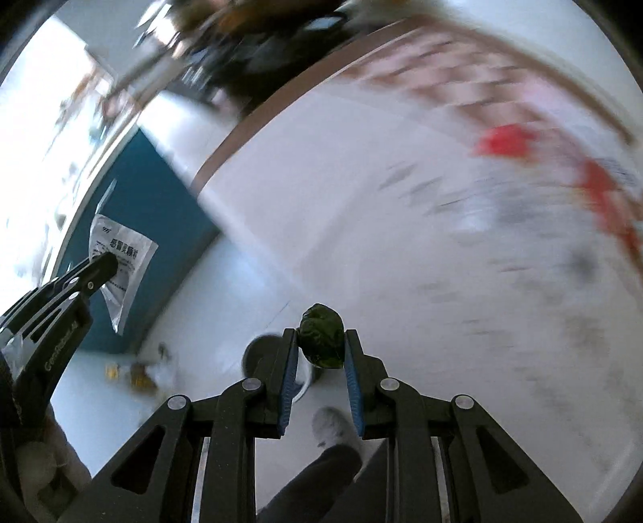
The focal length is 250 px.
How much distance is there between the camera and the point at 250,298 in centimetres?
110.0

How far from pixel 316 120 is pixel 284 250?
150mm

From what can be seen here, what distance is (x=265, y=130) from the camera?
248 millimetres

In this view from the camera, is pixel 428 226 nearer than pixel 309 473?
Yes

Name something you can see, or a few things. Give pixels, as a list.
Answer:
- grey trash bin [263,352]

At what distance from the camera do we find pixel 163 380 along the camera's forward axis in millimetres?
959

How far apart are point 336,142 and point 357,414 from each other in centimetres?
21.9

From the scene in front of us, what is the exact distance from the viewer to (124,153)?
0.603m

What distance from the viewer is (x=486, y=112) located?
0.578ft

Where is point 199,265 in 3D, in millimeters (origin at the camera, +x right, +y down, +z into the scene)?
(-667, -39, 1262)

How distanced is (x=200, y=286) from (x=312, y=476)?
1.064 metres

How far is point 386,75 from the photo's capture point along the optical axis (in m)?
0.226

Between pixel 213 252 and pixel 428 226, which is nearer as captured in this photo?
pixel 428 226

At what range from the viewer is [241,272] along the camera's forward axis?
1154 millimetres

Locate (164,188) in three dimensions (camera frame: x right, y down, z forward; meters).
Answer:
(-0.643, -0.347, 0.840)

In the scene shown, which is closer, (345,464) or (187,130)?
(187,130)

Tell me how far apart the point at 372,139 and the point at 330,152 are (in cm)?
4.1

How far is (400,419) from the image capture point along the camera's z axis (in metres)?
0.060
